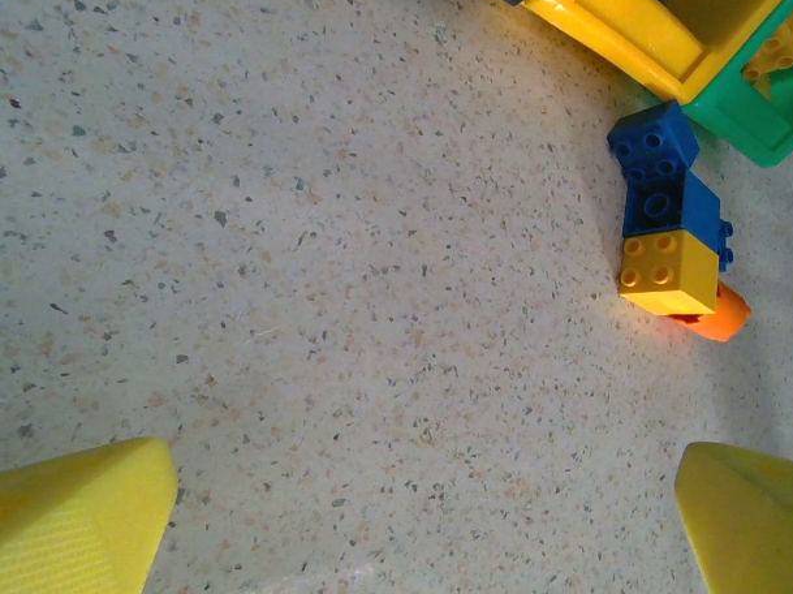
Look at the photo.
The yellow brick at (669, 268): how far in front of the fingers, along the direction the hand points? In inches, please. Round it. 6
Say how far the tool tip is from the blue lego at (653, 141). In inches, please. Round it. 9
To grab the blue brick at (660, 203), do I steer left or right? right
Ignoring left-right and up-down, how far ahead of the fingers along the gripper's axis is the blue brick at (660, 203)? In inches, please. Round it. 7
Right or left: which way to slide the gripper toward the yellow brick at (669, 268)? right
